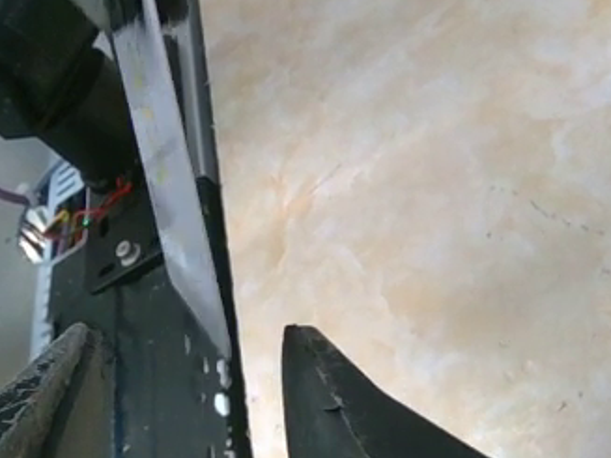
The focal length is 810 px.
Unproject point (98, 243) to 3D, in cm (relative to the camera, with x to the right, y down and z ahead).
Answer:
(-11.9, 0.8, 45.1)

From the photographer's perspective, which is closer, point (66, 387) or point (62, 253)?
point (66, 387)

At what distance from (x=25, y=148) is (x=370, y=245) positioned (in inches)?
13.64

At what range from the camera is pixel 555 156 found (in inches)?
12.63

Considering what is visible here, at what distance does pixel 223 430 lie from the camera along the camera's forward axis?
33.6 cm

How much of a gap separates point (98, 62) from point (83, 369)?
1.152 ft

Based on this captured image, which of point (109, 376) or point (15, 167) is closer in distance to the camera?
point (109, 376)

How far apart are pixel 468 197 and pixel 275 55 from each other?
0.602 feet

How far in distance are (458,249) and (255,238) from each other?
0.110 metres

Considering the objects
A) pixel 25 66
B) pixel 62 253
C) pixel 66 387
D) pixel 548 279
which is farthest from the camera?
pixel 62 253

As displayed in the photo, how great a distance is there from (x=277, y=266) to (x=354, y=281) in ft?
0.150

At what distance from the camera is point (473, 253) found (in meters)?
0.318

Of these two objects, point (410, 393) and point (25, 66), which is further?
point (25, 66)

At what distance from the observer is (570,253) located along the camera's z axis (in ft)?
0.967

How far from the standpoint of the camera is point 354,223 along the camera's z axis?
362 millimetres

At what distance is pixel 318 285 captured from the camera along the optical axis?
35.4 centimetres

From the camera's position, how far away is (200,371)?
36.1 centimetres

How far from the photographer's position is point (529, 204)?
12.41 inches

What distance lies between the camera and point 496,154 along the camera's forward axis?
337mm

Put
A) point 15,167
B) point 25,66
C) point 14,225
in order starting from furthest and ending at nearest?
point 15,167 → point 14,225 → point 25,66

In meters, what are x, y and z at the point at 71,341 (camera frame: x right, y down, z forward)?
(-0.039, 0.019, 0.131)

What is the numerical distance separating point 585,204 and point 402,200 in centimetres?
7.8

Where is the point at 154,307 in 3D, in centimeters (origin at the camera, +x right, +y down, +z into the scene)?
(-7.7, 4.0, 40.3)
